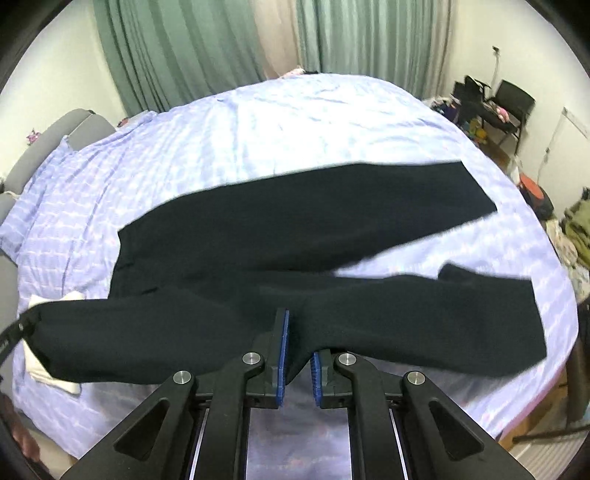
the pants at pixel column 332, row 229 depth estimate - 0.371 metres.
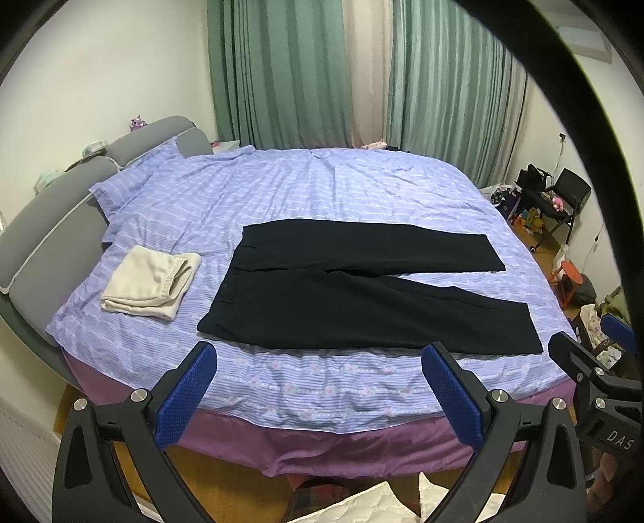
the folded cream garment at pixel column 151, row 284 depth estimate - 0.612 metres.
